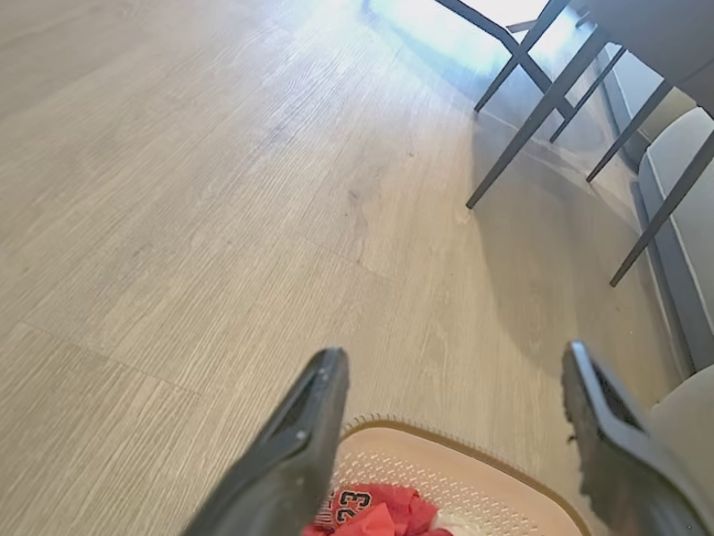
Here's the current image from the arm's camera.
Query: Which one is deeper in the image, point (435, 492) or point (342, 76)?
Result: Point (342, 76) lies farther out.
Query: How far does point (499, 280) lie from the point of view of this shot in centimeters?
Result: It's roughly 99.3 cm from the lens.
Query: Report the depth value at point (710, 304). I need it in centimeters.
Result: 103.4 cm, roughly.
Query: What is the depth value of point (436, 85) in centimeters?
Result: 147.2 cm from the camera.
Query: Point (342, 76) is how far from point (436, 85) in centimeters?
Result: About 32.6 cm.
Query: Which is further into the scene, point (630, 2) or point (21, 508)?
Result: The farther one is point (630, 2).
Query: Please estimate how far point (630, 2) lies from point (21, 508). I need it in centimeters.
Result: About 103.8 cm, straight-line.
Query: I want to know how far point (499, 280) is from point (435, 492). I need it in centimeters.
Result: Approximately 52.4 cm.
